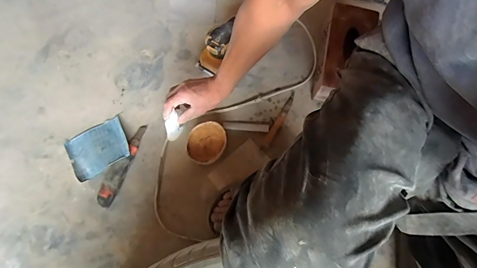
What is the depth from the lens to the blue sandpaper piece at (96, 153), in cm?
70.6
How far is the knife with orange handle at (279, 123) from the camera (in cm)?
74.4
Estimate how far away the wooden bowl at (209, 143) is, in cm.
69.9
